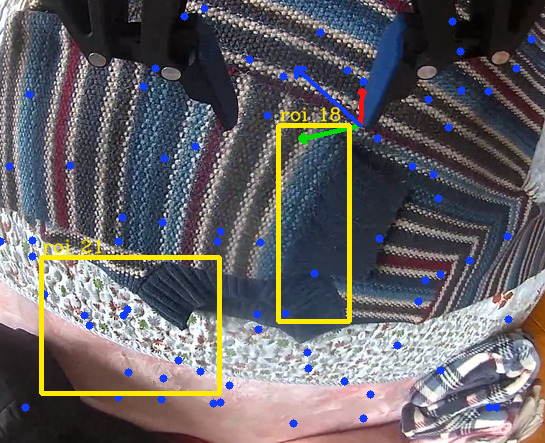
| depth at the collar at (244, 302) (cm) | 22.1 |
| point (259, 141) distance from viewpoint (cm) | 15.8 |
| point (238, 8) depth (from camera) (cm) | 12.4 |
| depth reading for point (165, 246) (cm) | 18.0 |
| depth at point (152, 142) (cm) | 15.1 |
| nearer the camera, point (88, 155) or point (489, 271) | point (88, 155) |
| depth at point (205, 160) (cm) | 16.0 |
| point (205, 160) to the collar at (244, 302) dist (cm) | 12.4 |
